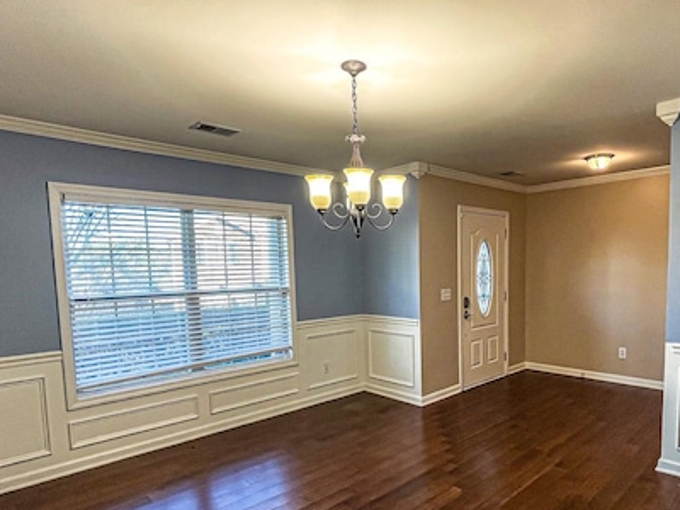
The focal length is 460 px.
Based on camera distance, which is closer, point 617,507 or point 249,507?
point 617,507

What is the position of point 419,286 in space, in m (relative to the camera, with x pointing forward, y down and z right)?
(4.71, 0.34, 0.86)

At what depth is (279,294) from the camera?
4864 mm

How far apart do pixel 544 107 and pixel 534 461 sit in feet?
8.18

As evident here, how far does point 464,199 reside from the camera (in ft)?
17.1

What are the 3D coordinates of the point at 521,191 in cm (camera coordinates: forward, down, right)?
(588, -83, 243)

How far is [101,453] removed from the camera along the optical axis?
3.77m

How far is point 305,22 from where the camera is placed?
2.11 m

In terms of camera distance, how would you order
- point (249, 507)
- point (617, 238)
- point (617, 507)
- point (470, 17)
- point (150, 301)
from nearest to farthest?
point (470, 17), point (617, 507), point (249, 507), point (150, 301), point (617, 238)

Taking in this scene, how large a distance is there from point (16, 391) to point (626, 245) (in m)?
5.82

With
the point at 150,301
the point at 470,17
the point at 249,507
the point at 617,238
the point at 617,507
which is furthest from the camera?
the point at 617,238

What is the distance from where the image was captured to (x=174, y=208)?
4.25 m

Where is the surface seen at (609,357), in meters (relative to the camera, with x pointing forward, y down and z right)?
(5.00, 1.25, 3.28)

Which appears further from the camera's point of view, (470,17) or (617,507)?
(617,507)

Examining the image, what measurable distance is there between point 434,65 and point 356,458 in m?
2.76

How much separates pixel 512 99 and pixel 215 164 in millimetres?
2739

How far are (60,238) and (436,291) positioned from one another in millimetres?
3281

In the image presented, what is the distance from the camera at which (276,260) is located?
4.89 meters

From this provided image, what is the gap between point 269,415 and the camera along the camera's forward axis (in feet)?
15.1

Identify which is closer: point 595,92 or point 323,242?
point 595,92

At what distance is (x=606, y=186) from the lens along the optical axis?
511cm

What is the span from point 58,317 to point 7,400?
0.63 meters

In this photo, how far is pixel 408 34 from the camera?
2155 millimetres
